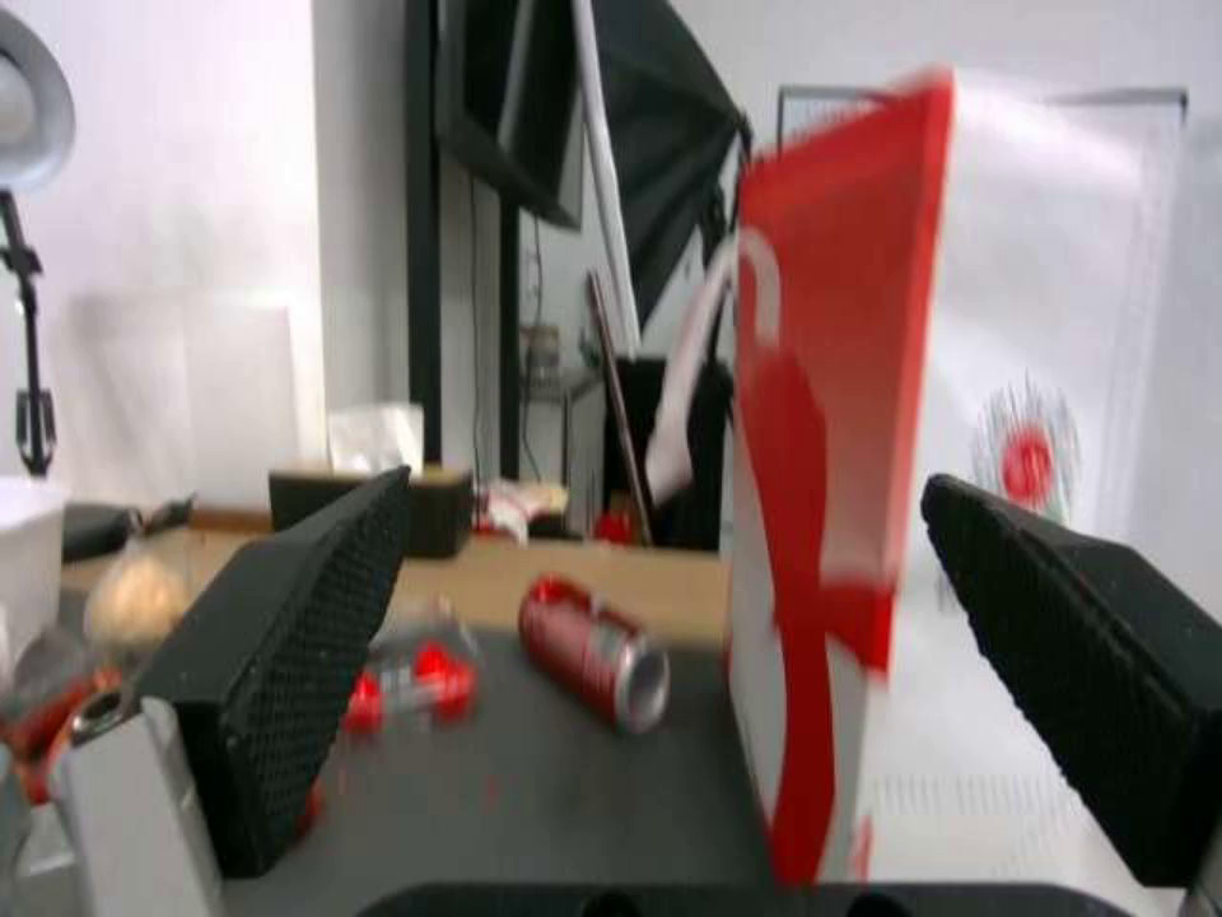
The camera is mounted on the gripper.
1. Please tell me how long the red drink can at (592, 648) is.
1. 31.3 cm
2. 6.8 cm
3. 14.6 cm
3
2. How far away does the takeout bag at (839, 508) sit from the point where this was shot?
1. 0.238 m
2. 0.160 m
1
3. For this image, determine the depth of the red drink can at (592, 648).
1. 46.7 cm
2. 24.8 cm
1
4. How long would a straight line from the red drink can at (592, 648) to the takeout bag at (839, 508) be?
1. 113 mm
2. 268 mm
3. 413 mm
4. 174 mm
2
